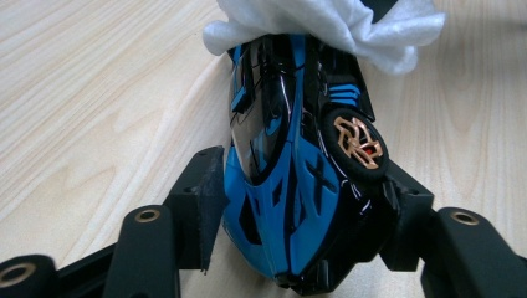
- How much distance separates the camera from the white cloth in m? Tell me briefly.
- The distance from the camera to the white cloth is 0.080 m.
